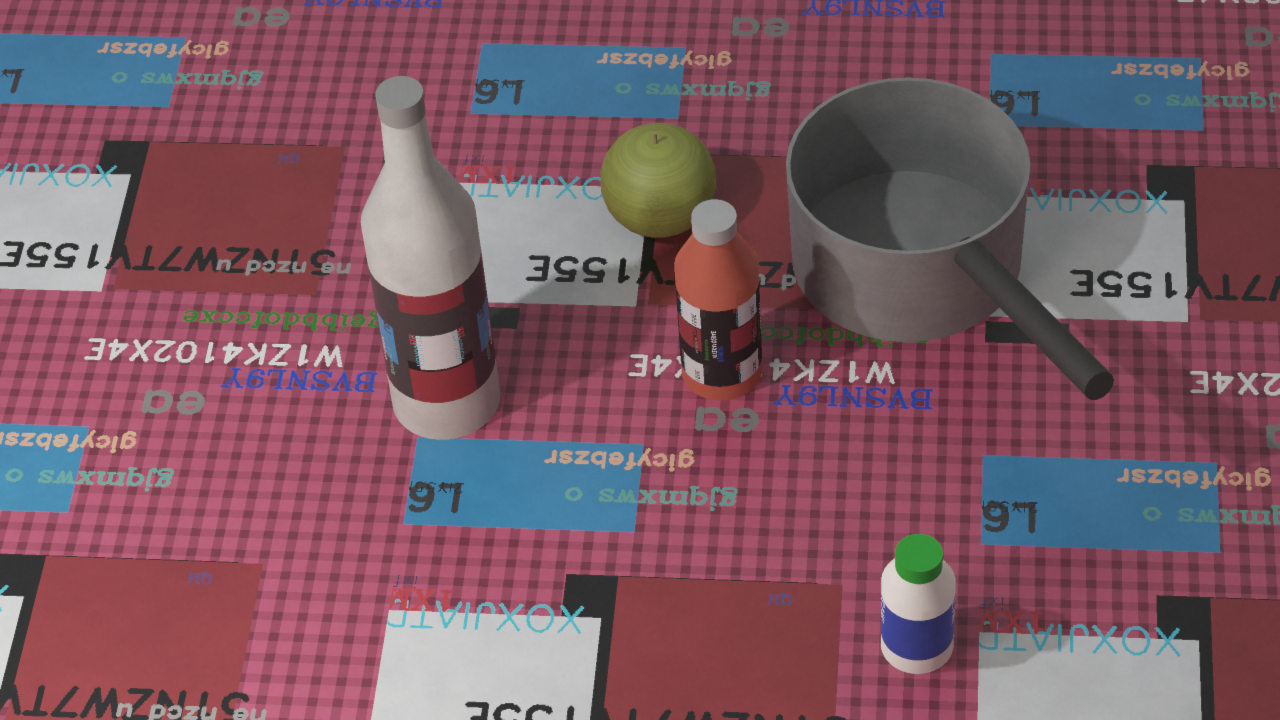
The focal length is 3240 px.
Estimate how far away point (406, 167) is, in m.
2.067
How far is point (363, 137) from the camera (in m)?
2.436
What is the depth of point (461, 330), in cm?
216.4
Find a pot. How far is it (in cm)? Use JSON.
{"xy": [919, 197], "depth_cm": 236.0}
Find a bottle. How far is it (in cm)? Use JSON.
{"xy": [917, 606], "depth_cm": 204.1}
